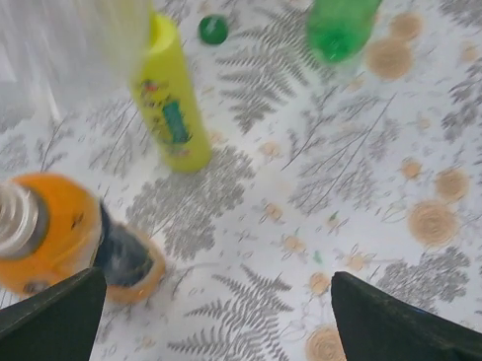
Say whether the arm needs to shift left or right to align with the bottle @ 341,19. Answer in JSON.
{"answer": "right"}
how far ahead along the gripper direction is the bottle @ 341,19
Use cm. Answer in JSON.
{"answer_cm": 27.6}
